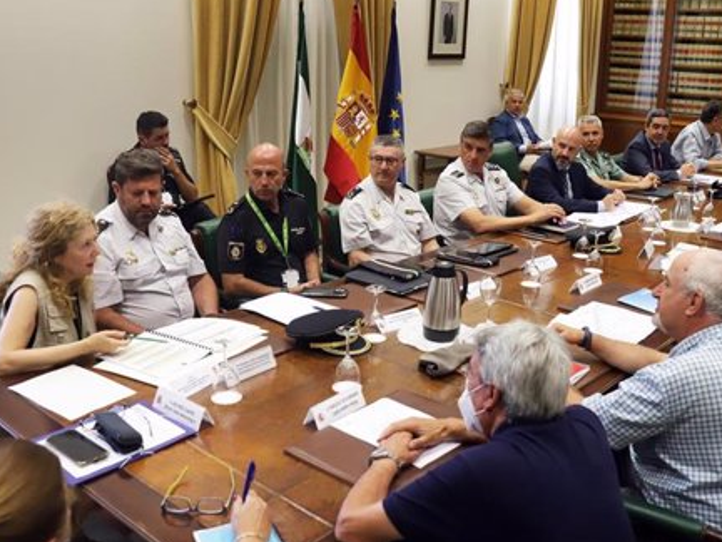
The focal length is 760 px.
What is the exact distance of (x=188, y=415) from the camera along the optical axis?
178 cm

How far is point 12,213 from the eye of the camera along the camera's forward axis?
4064mm

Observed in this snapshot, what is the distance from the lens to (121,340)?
7.13 ft

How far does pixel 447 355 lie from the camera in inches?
82.0

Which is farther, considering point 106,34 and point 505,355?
point 106,34

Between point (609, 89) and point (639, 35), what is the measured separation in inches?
26.6

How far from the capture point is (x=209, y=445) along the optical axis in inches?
67.0

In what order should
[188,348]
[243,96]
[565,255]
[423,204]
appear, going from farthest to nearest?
[243,96] → [423,204] → [565,255] → [188,348]

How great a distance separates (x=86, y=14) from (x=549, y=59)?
17.4 ft

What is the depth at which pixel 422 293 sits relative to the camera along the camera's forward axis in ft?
8.87

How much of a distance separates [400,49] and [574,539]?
539cm

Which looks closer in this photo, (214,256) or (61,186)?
(214,256)

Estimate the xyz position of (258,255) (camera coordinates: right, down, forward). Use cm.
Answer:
(-44, -7, 329)

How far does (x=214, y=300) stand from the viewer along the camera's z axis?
3.08 metres

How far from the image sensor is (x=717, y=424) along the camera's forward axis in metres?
1.70

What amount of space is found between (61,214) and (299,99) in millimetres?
3075

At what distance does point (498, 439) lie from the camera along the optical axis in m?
1.34

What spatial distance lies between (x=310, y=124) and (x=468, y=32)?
2382 millimetres

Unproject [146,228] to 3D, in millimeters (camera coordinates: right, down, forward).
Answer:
(-794, -160, 2876)

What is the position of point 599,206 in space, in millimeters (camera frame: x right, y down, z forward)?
(1334, -360, 4195)

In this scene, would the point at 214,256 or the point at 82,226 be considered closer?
the point at 82,226

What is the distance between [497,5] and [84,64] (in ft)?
13.8

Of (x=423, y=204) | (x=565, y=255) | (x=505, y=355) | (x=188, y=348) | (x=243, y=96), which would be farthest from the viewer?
(x=243, y=96)
